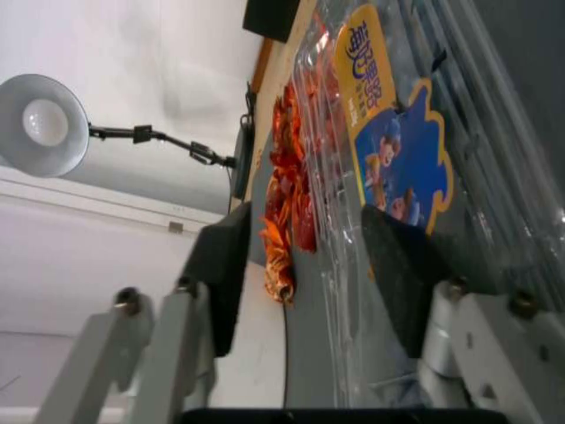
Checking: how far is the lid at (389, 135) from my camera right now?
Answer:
Around 15.7cm
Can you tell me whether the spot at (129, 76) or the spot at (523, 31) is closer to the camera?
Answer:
The spot at (523, 31)
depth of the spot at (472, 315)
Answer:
Around 7.3cm
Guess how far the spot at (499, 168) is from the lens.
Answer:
Around 11.1cm
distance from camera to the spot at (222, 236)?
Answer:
Around 10.3cm
